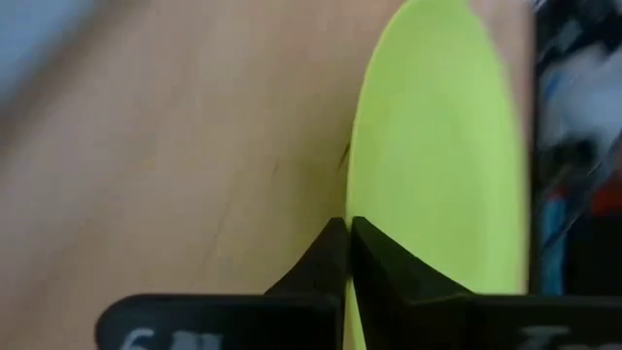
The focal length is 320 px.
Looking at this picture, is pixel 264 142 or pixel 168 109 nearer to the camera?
pixel 168 109

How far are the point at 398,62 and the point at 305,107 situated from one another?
0.066 m

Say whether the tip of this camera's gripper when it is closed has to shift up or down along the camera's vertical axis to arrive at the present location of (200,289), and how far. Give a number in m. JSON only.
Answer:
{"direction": "down", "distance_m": 0.030}

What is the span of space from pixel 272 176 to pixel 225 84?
0.185ft

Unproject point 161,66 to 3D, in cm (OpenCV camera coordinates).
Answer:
(-7.4, -5.4, 15.2)

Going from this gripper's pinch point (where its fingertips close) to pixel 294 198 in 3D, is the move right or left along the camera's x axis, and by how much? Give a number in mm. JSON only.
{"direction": "left", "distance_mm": 21}

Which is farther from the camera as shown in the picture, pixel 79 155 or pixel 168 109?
pixel 168 109

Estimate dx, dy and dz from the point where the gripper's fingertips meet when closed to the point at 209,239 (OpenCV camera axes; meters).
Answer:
(-0.059, 0.009, 0.036)

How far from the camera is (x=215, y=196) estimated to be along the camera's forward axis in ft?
0.499

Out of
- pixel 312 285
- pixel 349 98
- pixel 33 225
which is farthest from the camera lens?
pixel 349 98

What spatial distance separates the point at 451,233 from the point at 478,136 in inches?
2.79

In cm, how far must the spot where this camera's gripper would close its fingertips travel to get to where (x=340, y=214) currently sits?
9.0

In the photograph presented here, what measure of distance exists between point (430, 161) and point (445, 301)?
0.509ft

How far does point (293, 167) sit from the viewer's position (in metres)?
0.185

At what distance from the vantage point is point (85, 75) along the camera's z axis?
131 mm

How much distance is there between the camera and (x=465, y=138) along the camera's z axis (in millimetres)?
205

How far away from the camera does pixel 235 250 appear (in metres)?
0.152

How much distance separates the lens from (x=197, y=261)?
140 millimetres

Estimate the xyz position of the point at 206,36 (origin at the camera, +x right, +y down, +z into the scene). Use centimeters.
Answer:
(-5.9, -7.8, 17.1)

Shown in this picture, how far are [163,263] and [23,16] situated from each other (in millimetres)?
113

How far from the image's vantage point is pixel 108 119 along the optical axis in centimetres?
13.3

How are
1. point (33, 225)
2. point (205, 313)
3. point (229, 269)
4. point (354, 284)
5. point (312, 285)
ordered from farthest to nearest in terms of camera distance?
point (229, 269), point (33, 225), point (354, 284), point (312, 285), point (205, 313)

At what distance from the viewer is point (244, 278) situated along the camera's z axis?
152 mm

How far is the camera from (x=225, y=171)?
0.159 metres

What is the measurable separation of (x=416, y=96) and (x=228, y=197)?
0.117 meters

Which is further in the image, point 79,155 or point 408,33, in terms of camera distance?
point 408,33

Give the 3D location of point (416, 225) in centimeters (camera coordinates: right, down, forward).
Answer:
(5.7, 2.6, 17.3)
